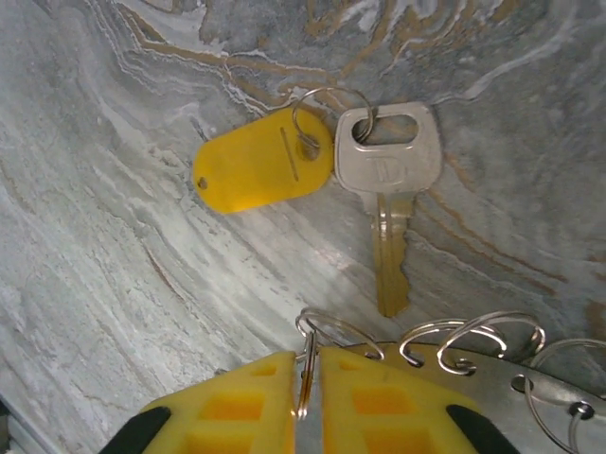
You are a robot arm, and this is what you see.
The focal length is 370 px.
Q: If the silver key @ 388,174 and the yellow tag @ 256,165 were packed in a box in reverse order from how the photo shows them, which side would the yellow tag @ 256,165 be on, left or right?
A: Right
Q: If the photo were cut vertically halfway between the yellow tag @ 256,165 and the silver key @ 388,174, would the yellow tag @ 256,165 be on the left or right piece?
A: Left
